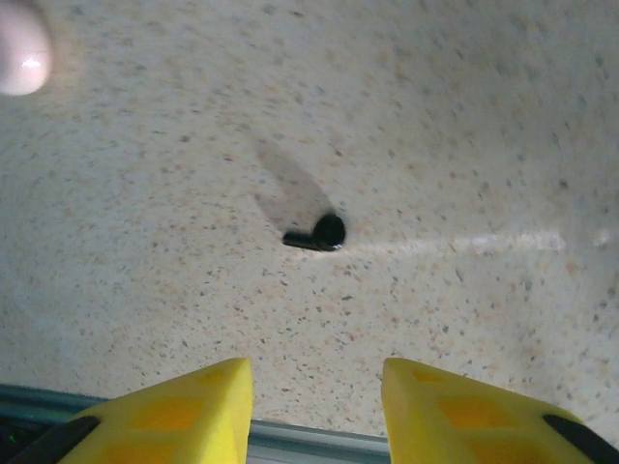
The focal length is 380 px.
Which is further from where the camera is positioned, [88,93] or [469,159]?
[88,93]

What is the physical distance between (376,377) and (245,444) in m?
0.13

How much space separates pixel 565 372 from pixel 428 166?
0.362ft

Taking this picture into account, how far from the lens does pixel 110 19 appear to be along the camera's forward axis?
0.553ft

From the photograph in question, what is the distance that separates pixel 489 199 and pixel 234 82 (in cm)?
11.5

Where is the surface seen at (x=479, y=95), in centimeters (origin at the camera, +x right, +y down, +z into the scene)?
(5.9, -5.0, 13.2)

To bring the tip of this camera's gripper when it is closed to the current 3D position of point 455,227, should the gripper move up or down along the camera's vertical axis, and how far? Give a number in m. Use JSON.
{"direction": "up", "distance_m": 0.038}

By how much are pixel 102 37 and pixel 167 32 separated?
0.123 ft

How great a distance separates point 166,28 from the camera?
16.1 cm

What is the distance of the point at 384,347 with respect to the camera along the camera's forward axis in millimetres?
193

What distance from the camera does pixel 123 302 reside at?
254 mm

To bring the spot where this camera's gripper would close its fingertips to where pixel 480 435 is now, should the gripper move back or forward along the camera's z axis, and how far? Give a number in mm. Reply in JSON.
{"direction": "back", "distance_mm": 35}

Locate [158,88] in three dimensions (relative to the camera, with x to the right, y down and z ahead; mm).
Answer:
(-71, -69, 175)

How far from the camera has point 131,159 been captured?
0.653 feet

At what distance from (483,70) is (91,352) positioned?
1.057 feet

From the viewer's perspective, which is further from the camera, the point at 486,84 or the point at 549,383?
the point at 549,383

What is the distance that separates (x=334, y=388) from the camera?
218mm

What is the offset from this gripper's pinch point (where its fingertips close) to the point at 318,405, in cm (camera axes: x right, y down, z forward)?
(0.3, 6.9, 13.6)

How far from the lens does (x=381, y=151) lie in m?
0.15

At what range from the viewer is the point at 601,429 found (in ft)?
0.56

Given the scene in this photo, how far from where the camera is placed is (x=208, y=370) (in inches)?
3.26

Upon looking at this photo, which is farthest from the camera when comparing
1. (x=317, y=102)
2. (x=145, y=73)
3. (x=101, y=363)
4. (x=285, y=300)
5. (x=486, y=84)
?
(x=101, y=363)

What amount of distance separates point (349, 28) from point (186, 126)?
0.09m

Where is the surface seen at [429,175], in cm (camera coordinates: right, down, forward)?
(4.7, -2.4, 15.0)

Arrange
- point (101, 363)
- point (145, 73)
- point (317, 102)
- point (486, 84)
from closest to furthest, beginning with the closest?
point (486, 84), point (317, 102), point (145, 73), point (101, 363)

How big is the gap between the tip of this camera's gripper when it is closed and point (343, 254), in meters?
0.09
